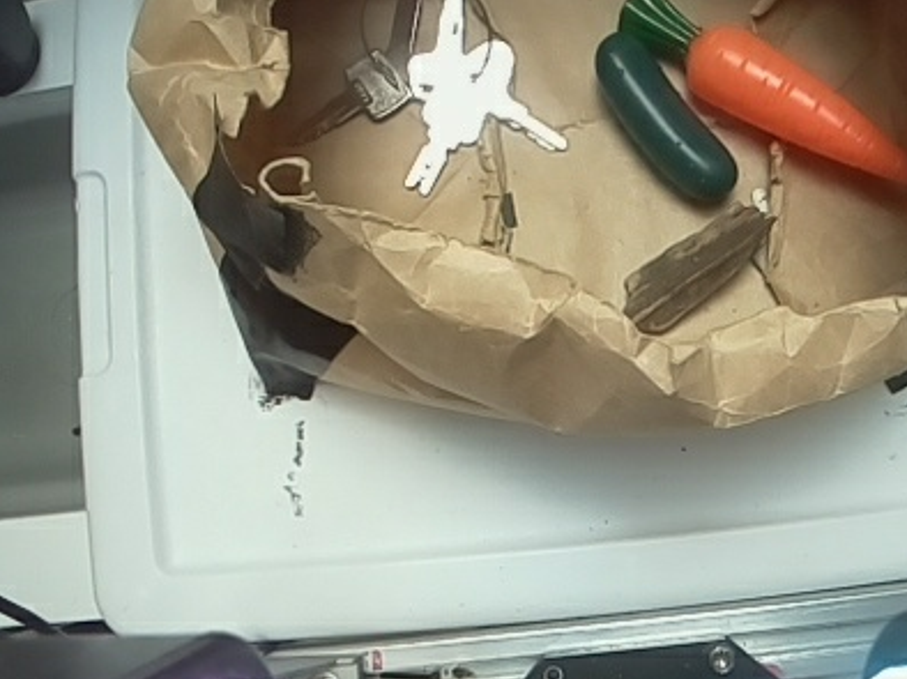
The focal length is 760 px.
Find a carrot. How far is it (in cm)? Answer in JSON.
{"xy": [797, 104], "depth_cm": 27.5}
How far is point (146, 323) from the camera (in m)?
0.292
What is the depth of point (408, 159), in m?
0.296
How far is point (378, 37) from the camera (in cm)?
29.9
